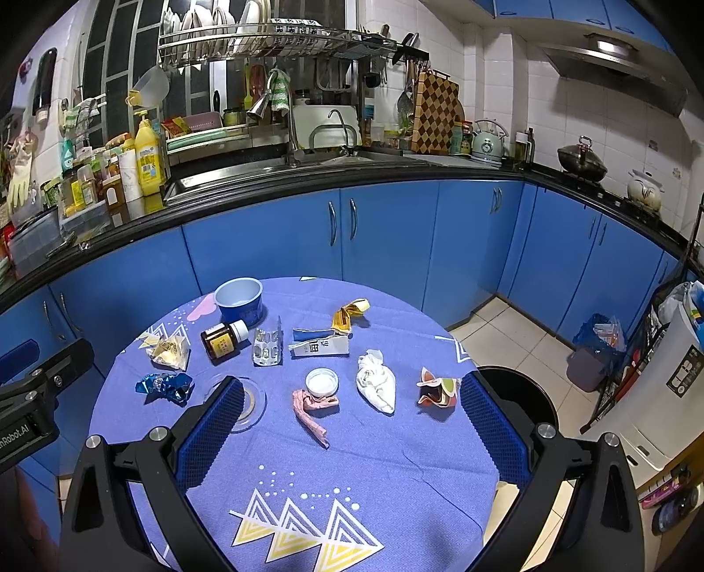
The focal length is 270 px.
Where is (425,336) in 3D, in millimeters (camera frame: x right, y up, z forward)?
(116, -58, 413)

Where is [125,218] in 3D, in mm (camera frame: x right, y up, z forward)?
(-521, 187, 439)

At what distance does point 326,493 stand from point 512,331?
1401 millimetres

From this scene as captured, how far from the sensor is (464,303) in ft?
4.173

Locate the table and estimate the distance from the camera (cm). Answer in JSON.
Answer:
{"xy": [352, 462], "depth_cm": 25.1}

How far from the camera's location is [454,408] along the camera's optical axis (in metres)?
0.303

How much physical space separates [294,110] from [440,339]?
3.278ft

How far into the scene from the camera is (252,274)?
0.610 meters

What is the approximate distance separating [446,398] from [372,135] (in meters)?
1.166

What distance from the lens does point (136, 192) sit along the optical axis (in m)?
0.620

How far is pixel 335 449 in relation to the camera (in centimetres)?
26.4

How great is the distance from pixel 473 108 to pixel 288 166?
1304 millimetres

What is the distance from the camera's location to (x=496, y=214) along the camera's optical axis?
1075 millimetres

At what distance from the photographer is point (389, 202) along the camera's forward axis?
2.382 ft

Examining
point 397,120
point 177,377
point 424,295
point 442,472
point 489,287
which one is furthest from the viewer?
point 489,287

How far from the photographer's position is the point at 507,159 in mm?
1310

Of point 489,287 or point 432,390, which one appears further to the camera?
point 489,287

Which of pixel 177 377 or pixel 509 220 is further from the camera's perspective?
pixel 509 220
